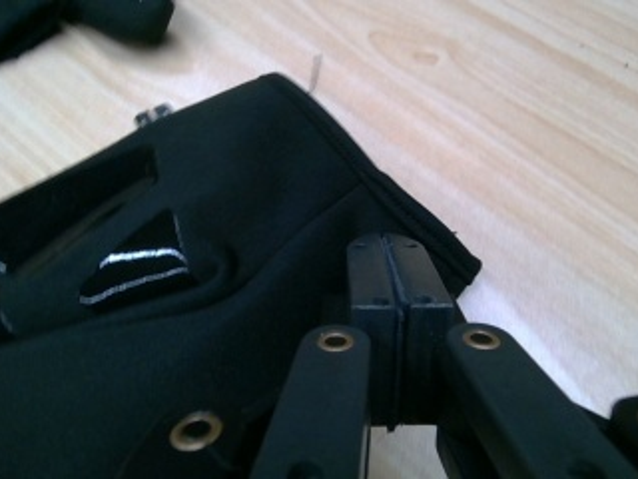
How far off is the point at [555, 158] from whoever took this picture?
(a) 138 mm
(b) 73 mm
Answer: (a) 138 mm
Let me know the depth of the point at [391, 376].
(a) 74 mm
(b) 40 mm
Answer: (a) 74 mm
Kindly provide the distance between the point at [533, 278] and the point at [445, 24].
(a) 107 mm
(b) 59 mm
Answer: (a) 107 mm
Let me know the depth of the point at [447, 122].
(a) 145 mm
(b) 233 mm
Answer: (a) 145 mm
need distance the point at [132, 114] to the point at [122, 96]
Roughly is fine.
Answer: 9 mm
